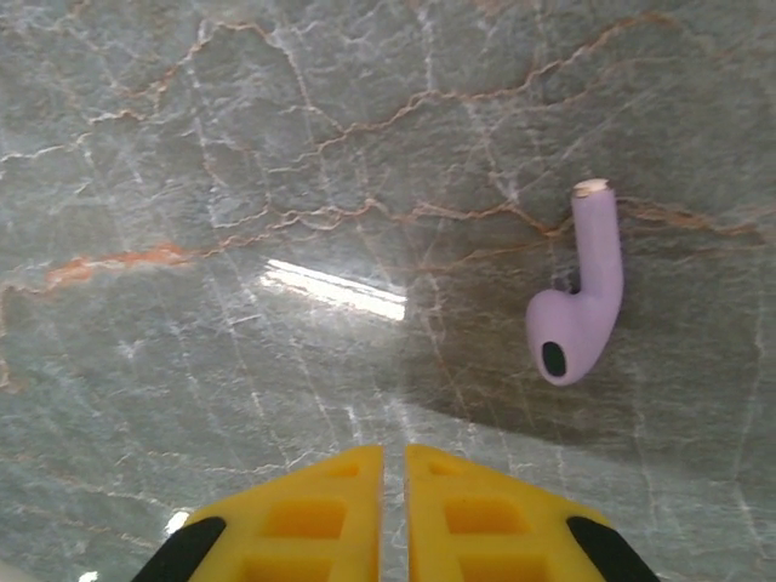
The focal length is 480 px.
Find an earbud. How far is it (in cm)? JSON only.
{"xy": [570, 326], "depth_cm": 7.6}
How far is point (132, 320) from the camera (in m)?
0.13
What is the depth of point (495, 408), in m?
0.10
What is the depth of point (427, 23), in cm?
7.4
